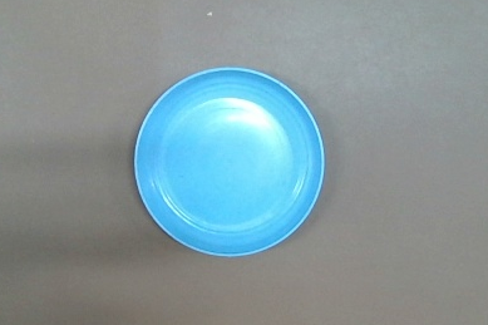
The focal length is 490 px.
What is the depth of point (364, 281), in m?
0.55
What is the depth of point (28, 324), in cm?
57.5
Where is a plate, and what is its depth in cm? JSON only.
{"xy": [228, 161], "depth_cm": 51.7}
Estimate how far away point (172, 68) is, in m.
0.50
